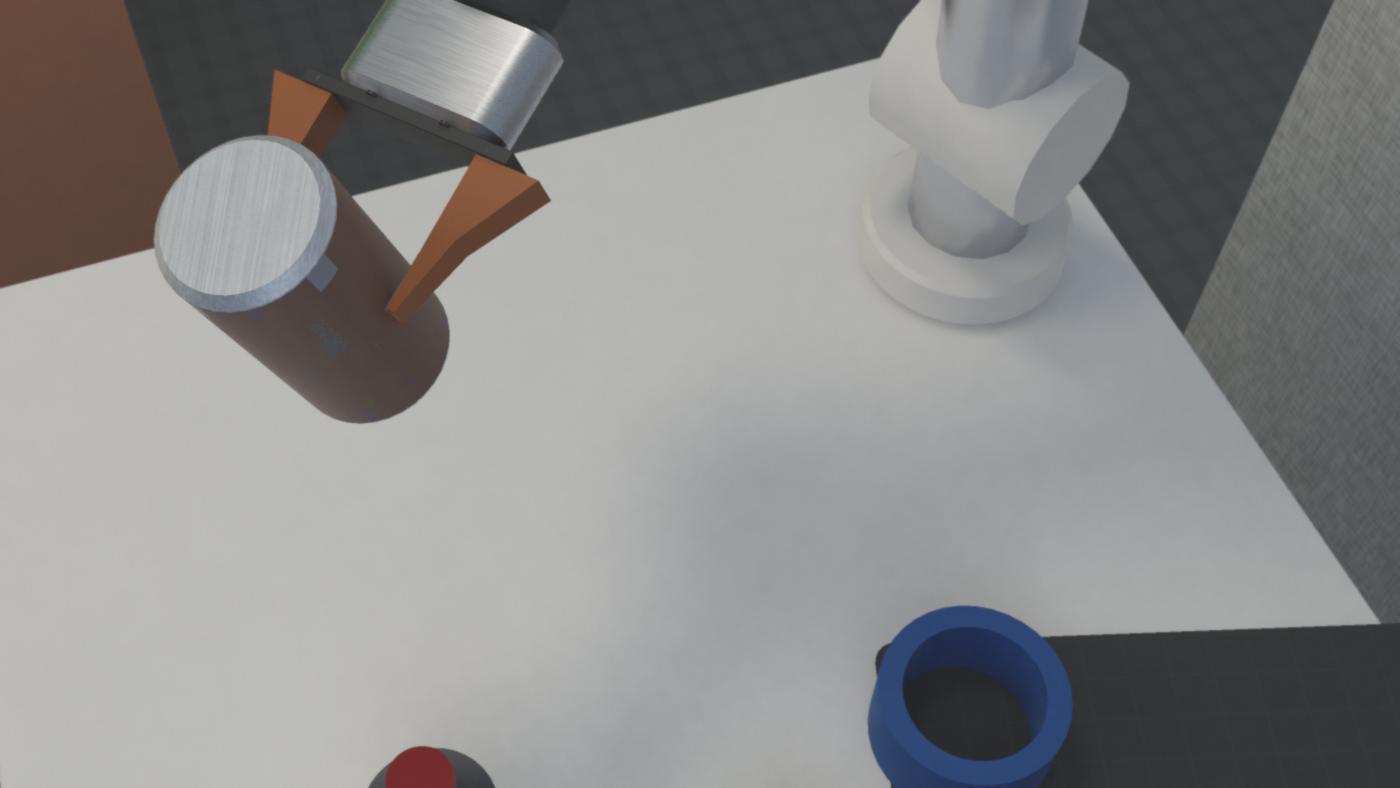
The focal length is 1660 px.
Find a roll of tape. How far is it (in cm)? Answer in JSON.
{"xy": [983, 652], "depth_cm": 90.8}
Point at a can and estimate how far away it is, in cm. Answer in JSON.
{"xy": [299, 278], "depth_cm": 55.0}
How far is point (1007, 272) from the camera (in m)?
1.046
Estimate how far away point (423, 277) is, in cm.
60.0
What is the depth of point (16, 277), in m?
1.887
